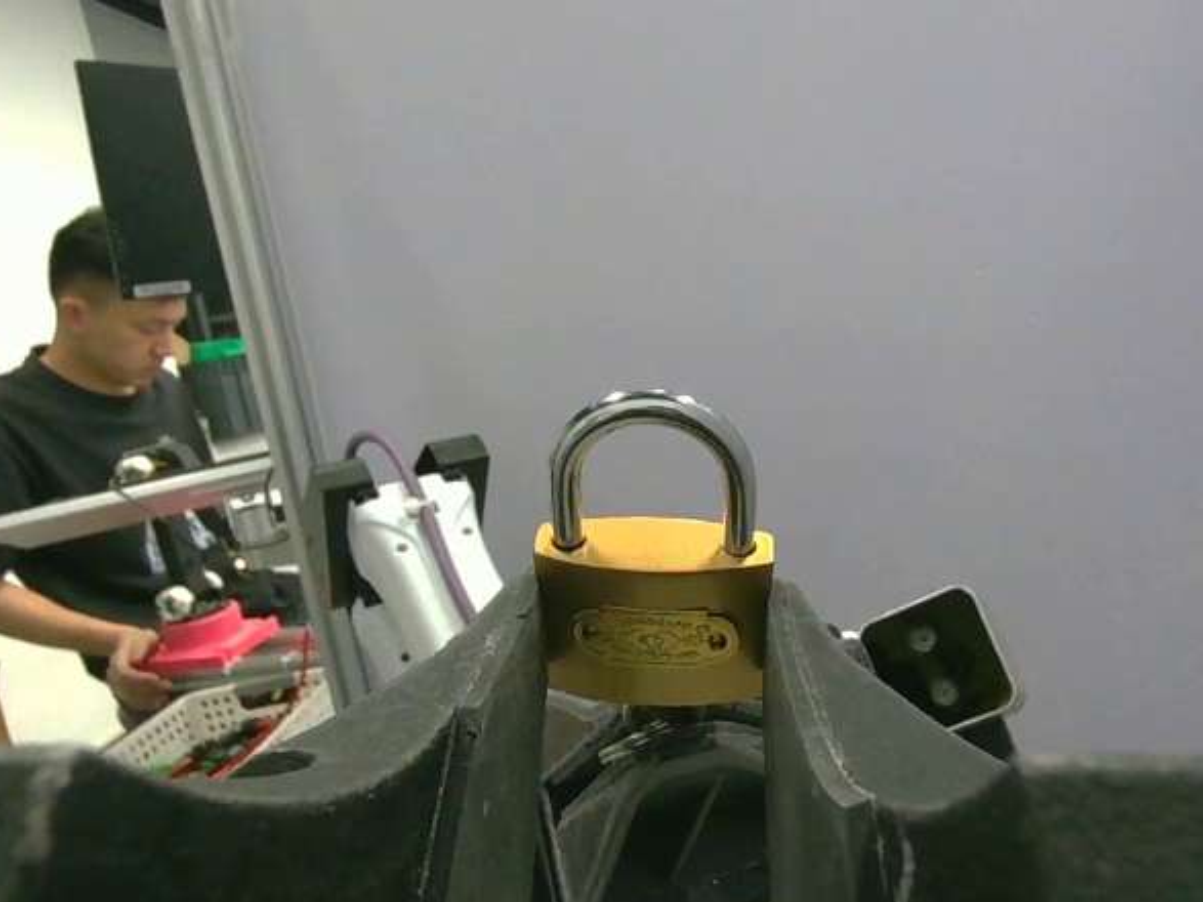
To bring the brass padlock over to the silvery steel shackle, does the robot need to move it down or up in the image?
up
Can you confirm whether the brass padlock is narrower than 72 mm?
Yes
